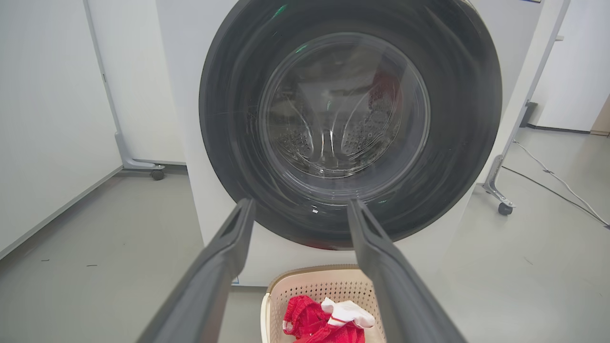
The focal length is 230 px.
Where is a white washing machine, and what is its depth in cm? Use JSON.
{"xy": [340, 105], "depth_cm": 42.7}
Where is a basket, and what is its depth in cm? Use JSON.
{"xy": [340, 282], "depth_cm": 52.9}
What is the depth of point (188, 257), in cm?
68.4
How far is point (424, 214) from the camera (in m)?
0.423
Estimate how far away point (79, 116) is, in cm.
78.5
